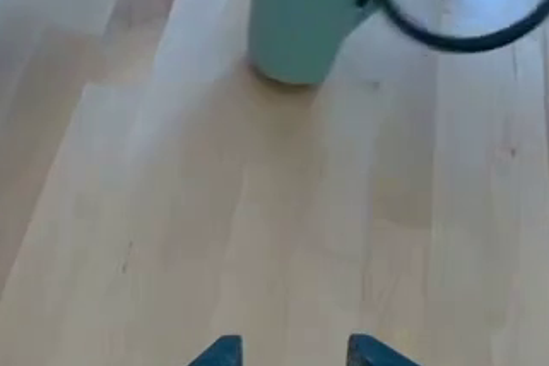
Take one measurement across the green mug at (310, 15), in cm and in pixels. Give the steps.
Actual span ~ 8.5 cm
Edges: (250, 15), (368, 15)
Span in the image = 368 - 250 = 118 px
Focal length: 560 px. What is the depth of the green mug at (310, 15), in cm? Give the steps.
Depth = focal length * actual span / span in the image = 560 * 8.5 / 118 = 40.3 cm
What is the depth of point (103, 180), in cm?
40.7
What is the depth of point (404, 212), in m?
0.415
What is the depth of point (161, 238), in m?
0.392
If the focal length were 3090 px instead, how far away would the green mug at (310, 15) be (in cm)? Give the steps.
Depth = focal length * actual span / span in the image = 3090 * 8.5 / 118 = 222.6 cm
